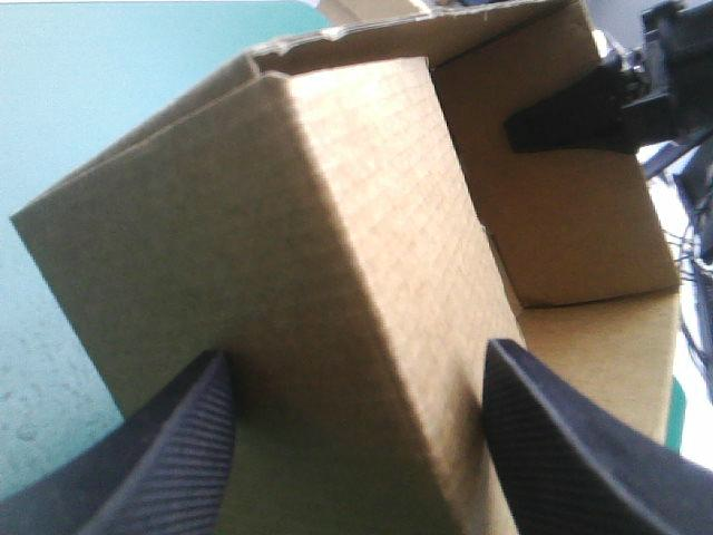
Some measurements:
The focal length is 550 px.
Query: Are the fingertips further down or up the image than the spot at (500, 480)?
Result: In the image, the fingertips appear further up.
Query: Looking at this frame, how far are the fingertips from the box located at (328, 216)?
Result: 1.8 in from the fingertips.
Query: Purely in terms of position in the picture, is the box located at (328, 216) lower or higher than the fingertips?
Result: The box located at (328, 216) is higher in the picture.
